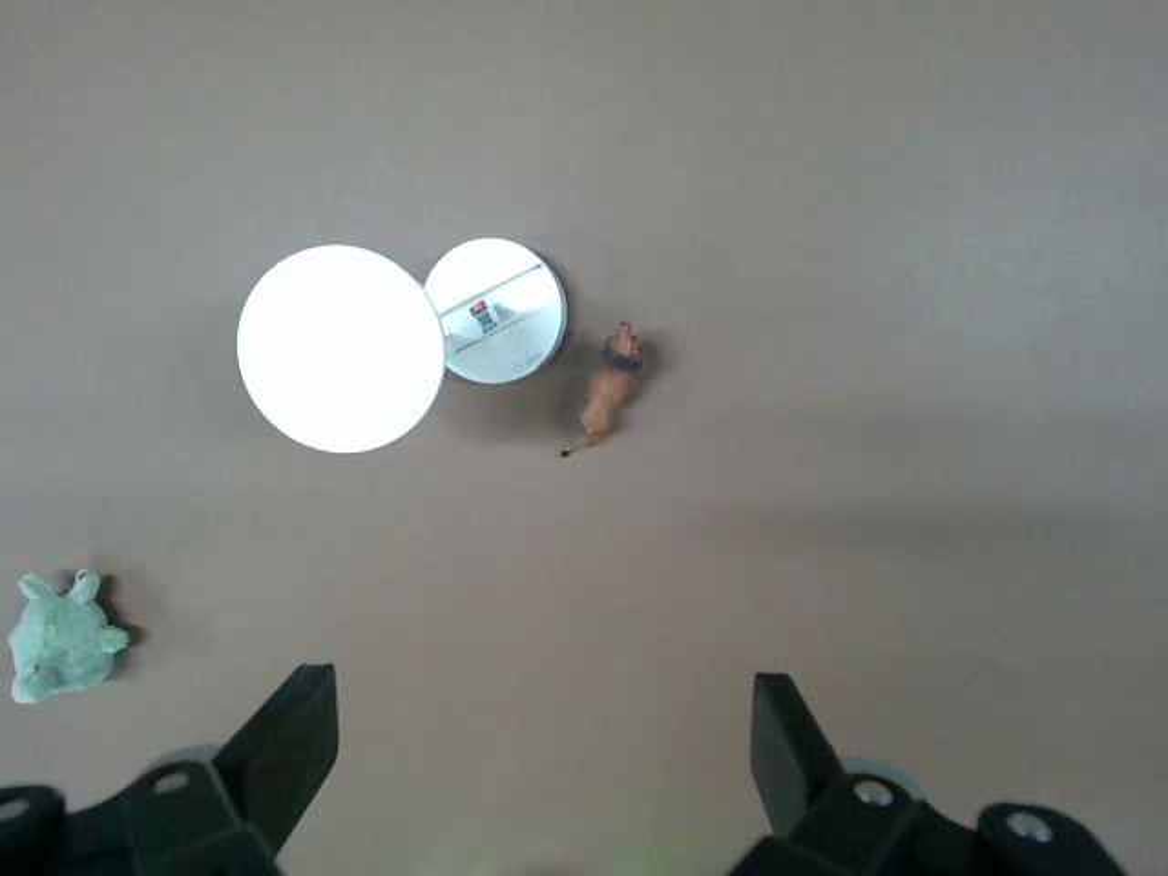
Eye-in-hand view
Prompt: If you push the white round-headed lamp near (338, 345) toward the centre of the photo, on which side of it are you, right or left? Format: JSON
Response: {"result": "left"}

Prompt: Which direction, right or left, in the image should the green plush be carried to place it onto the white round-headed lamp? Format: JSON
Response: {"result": "right"}

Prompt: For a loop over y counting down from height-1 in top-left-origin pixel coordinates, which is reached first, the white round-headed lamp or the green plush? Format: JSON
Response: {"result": "the green plush"}

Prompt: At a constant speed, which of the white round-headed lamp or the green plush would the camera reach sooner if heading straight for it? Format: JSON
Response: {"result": "the white round-headed lamp"}

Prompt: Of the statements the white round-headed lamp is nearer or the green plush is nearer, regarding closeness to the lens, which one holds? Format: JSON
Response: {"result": "the white round-headed lamp is nearer"}

